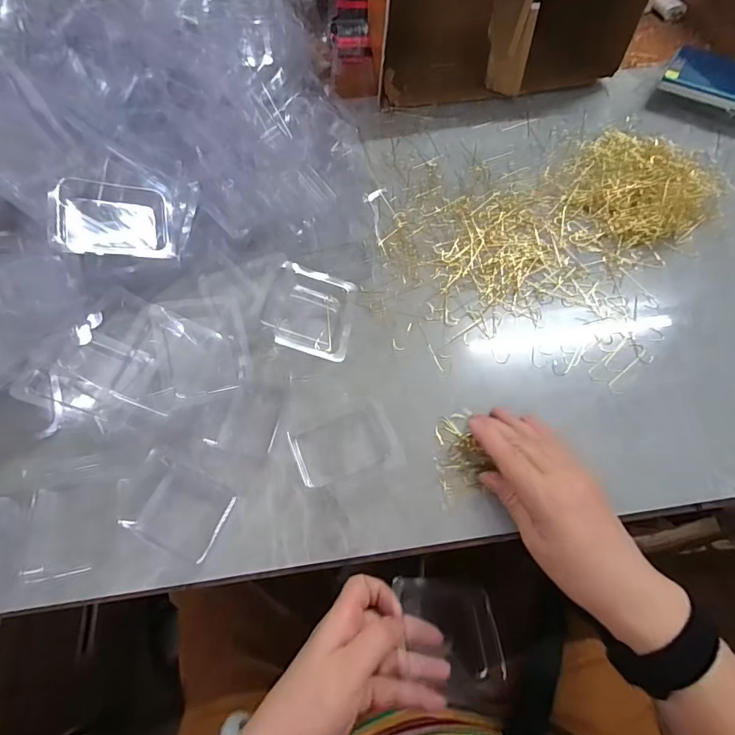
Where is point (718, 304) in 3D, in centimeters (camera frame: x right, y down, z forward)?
(37.0, -6.9, 45.0)

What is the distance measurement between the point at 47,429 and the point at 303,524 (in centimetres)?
24.0

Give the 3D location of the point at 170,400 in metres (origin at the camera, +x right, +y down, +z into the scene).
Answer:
(-0.177, 0.027, 0.386)

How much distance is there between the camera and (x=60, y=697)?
0.774m

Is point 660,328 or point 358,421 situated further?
point 660,328

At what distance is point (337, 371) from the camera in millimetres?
413

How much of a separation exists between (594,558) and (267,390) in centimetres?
28.1

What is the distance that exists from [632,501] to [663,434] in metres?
0.081

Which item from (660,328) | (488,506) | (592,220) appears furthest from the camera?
(592,220)

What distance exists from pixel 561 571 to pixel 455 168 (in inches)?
18.03

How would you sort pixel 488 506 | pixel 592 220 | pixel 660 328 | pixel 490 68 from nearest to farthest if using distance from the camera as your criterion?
pixel 488 506 → pixel 660 328 → pixel 592 220 → pixel 490 68

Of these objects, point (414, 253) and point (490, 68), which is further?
point (490, 68)

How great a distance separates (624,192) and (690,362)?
21.1cm

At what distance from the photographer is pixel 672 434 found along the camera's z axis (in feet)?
1.303

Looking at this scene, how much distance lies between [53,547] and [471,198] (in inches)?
21.32

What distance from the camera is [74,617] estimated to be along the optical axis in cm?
81.1

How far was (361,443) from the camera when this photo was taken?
38.3 centimetres

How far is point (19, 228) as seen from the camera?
0.347 meters

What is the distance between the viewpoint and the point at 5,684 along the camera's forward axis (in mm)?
648

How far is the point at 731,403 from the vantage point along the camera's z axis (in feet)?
1.343

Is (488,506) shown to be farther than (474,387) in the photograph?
No

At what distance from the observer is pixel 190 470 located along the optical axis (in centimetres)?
37.8

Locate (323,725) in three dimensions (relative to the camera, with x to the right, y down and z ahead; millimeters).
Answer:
(-27, 213, 286)
